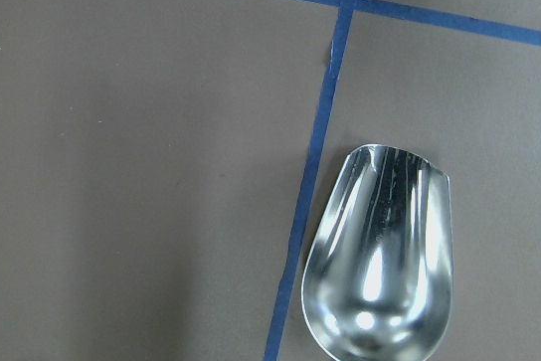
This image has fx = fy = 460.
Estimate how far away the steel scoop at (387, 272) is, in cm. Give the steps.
True span ≈ 9.8 cm
Edges: (304, 272), (451, 272)
Span in the image = 451 − 304 = 147 px
Depth = focal length × true span / span in the image = 460 × 9.8 / 147 = 30.7 cm
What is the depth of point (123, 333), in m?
0.348
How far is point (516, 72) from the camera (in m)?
0.322
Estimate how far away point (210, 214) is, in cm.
33.9
